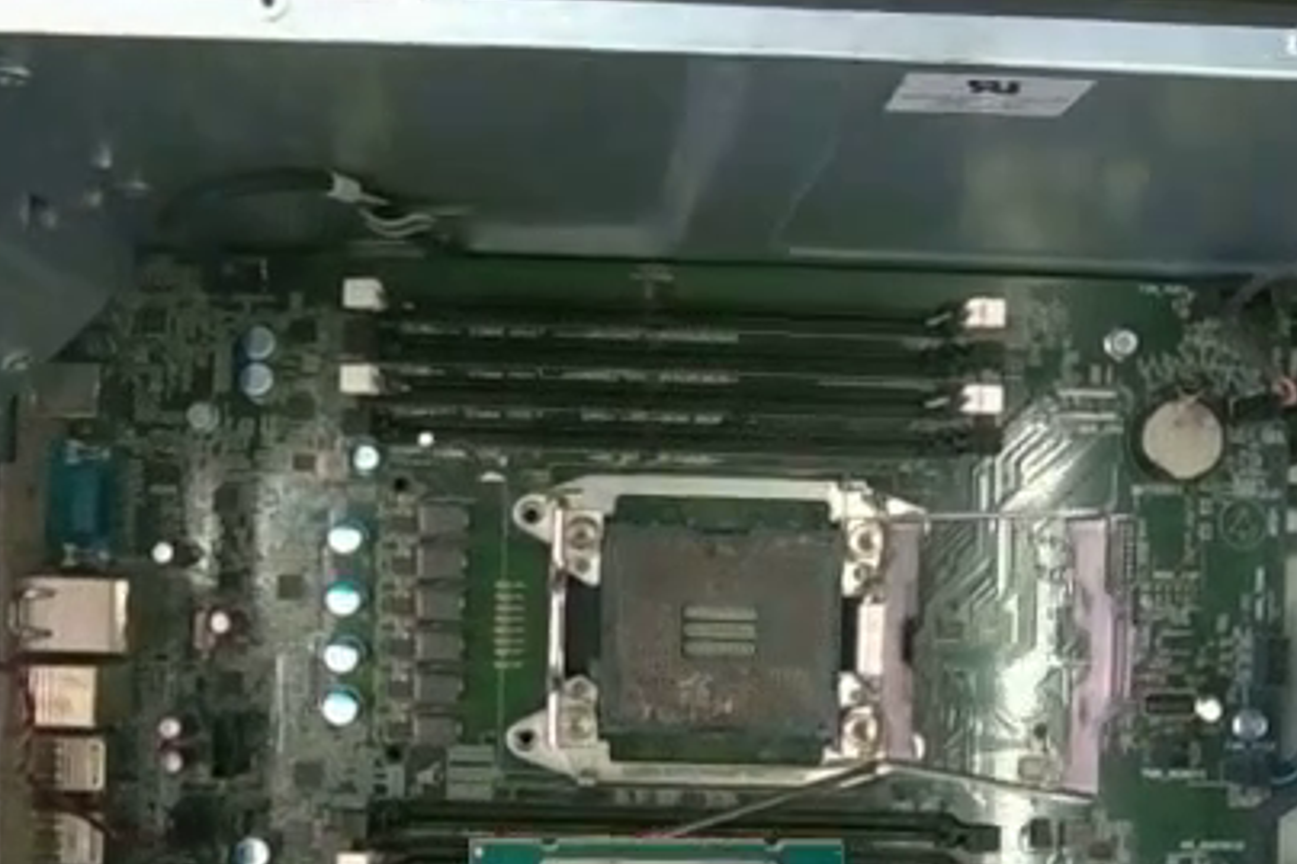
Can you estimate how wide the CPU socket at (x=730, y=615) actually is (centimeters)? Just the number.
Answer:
8.6
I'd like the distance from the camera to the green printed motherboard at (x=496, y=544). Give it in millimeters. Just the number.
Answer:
317
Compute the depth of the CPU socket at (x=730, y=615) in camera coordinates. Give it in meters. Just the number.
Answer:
0.316
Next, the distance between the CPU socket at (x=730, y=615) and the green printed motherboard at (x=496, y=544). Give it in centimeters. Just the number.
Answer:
6.1
